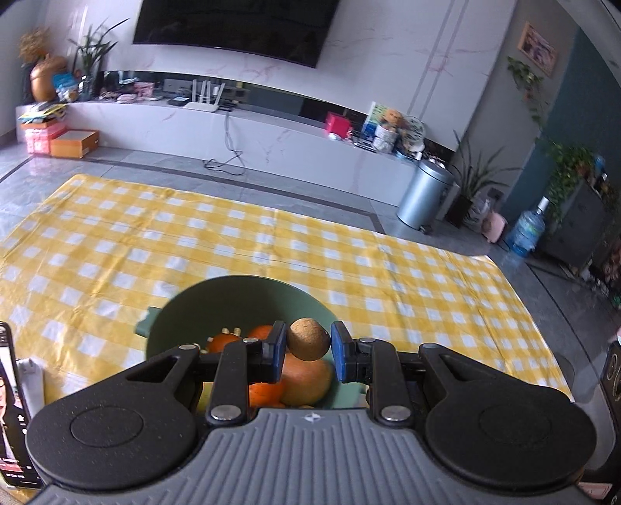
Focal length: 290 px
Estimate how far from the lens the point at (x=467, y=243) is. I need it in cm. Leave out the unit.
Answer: 185.3
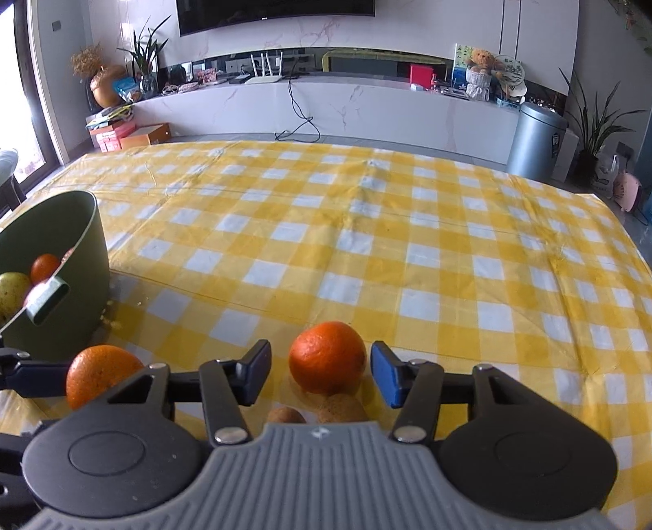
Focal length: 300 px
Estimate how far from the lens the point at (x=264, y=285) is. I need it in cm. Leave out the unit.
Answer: 23.5
